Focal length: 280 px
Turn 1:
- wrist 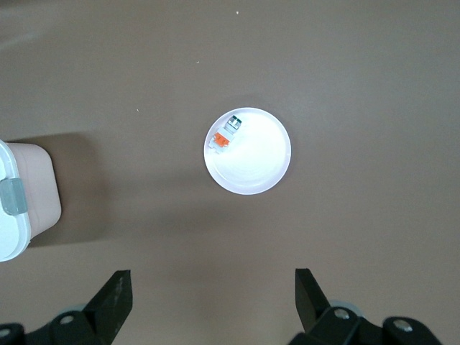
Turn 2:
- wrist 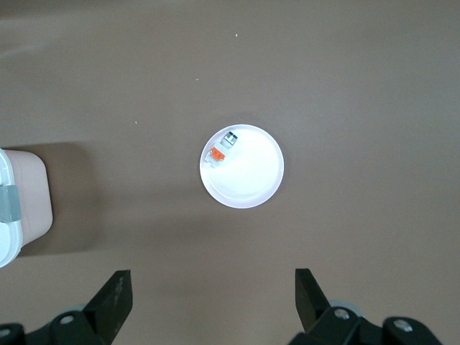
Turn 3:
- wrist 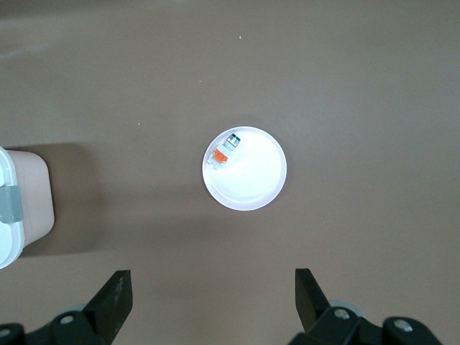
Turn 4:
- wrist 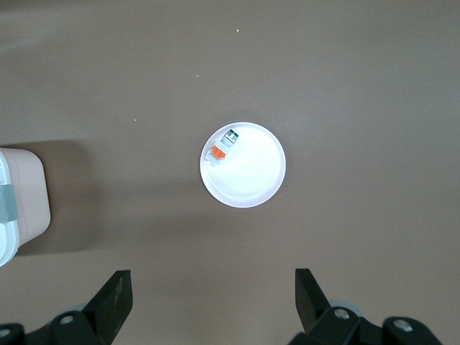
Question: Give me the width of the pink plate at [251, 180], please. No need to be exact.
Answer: Something like 19 cm.

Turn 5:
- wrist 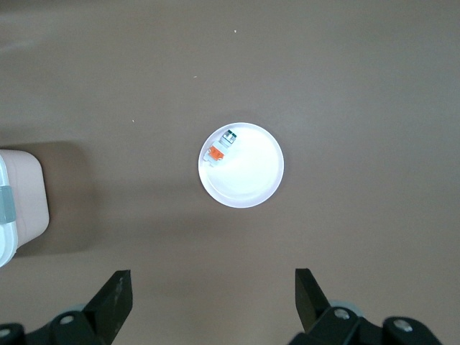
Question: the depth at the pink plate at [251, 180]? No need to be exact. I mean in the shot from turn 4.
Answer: I'd estimate 62 cm.

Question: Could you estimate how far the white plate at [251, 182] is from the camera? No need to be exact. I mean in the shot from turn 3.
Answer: About 63 cm from the camera.

